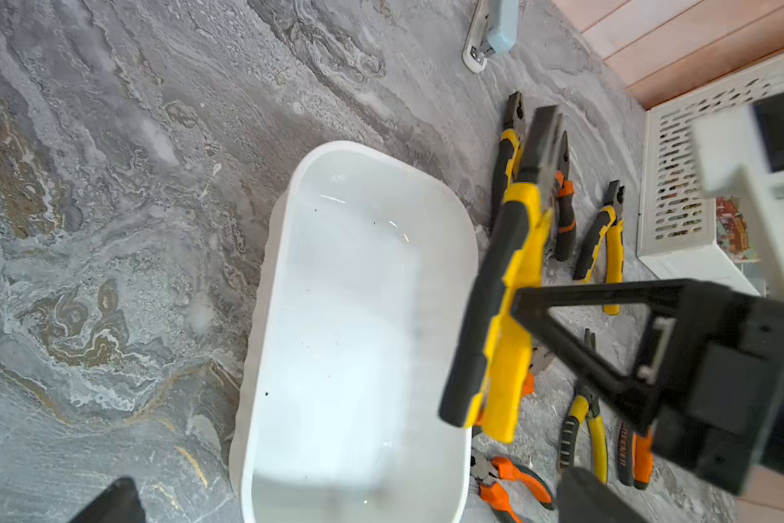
the orange long-nosed pliers at column 498, row 469 from gripper fingertips: 0.328 meters.
forward gap from the jaw tips along the gripper's axis to the white storage box at column 346, row 453: 0.153 meters.
hand lateral shift for the white storage box at column 346, row 453: Left 0.003 meters.
